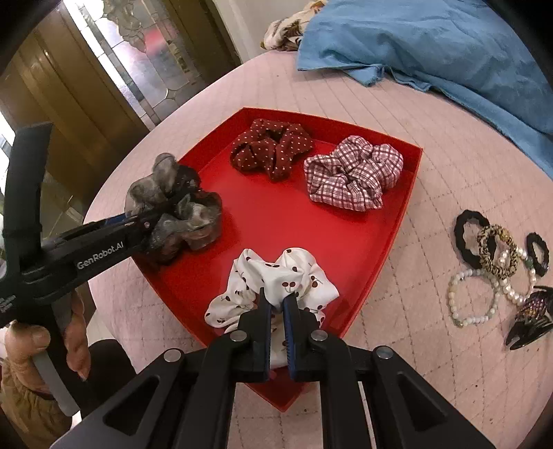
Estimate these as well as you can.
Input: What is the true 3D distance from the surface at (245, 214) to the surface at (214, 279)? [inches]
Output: Roughly 2.7 in.
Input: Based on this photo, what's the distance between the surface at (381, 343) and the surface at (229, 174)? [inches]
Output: Straight line: 9.0 in.
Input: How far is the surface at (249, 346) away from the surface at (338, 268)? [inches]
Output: It comes to 4.0 in.
